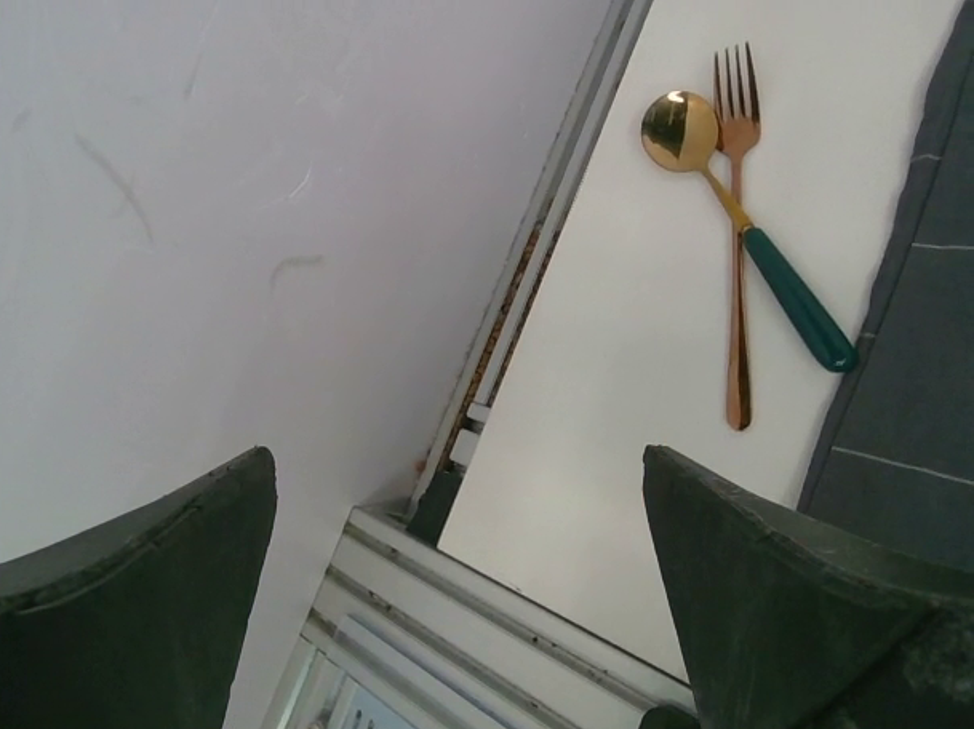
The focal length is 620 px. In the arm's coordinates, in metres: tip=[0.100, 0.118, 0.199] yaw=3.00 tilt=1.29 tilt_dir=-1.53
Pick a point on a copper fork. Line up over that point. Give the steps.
Copper fork: at (738, 114)
Going straight down, the gripper lands at: (672, 538)
Offset right in the picture: about 0.065 m
Offset up in the picture: about 0.225 m
Picture right, in the arm's axes = (cos(yaw), sin(yaw)) = (cos(3.00), sin(3.00)) = (-0.990, 0.141)
Picture up, in the arm's axes = (-sin(yaw), cos(yaw)) = (-0.141, -0.990)
Move = offset right * picture right + offset up * picture up = 0.065 * (-0.990, 0.141) + 0.225 * (-0.141, -0.990) = (-0.096, -0.214) m
Goal = tip + move = (0.100, 0.118) + (-0.096, -0.214) = (0.004, -0.096) m
Distance to move = sqrt((-0.096)^2 + (-0.214)^2) = 0.235 m
Already lined up (within 0.02 m)? 0.235 >= 0.02, so no
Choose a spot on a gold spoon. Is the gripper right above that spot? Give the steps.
Gold spoon: at (680, 122)
Going straight down, the gripper lands at: (672, 538)
Offset right in the picture: about 0.038 m
Offset up in the picture: about 0.217 m
Picture right, in the arm's axes = (cos(yaw), sin(yaw)) = (cos(3.00), sin(3.00)) = (-0.990, 0.141)
Picture up, in the arm's axes = (-sin(yaw), cos(yaw)) = (-0.141, -0.990)
Move = offset right * picture right + offset up * picture up = 0.038 * (-0.990, 0.141) + 0.217 * (-0.141, -0.990) = (-0.068, -0.209) m
Goal = tip + move = (0.100, 0.118) + (-0.068, -0.209) = (0.032, -0.091) m
Distance to move = sqrt((-0.068)^2 + (-0.209)^2) = 0.220 m
Lined up (within 0.02 m)? 0.220 >= 0.02, so no
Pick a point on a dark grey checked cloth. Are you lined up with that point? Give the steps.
Dark grey checked cloth: at (890, 477)
Going straight down, the gripper lands at: (672, 538)
Offset right in the picture: about 0.092 m
Offset up in the picture: about 0.017 m
Picture right, in the arm's axes = (cos(yaw), sin(yaw)) = (cos(3.00), sin(3.00)) = (-0.990, 0.141)
Picture up, in the arm's axes = (-sin(yaw), cos(yaw)) = (-0.141, -0.990)
Move = offset right * picture right + offset up * picture up = 0.092 * (-0.990, 0.141) + 0.017 * (-0.141, -0.990) = (-0.093, -0.004) m
Goal = tip + move = (0.100, 0.118) + (-0.093, -0.004) = (0.007, 0.114) m
Distance to move = sqrt((-0.093)^2 + (-0.004)^2) = 0.093 m
Lined up (within 0.02 m)? 0.093 >= 0.02, so no
